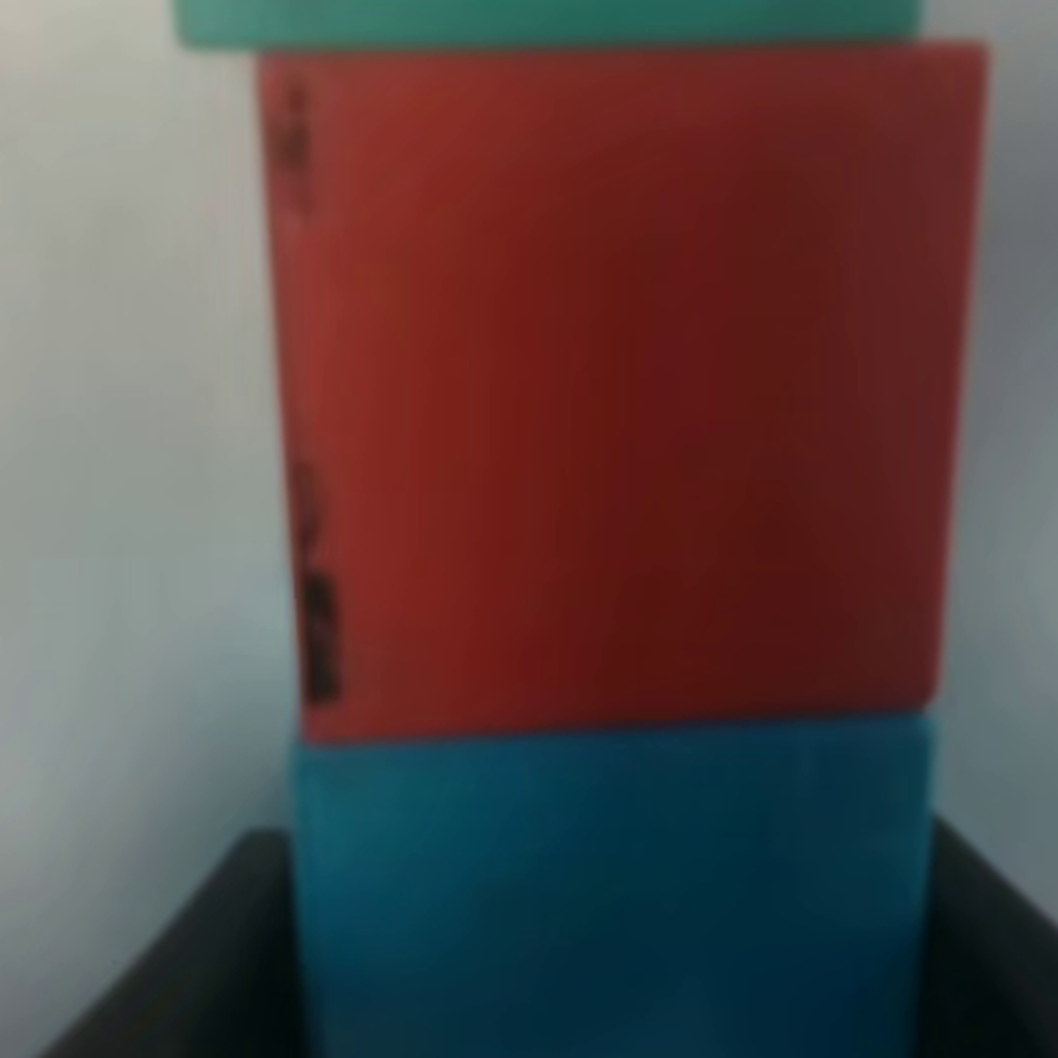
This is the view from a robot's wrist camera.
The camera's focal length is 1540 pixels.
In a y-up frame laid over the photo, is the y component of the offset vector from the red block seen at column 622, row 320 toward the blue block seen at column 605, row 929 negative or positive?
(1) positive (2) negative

2

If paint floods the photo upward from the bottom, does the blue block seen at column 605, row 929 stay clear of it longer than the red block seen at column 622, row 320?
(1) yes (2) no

2

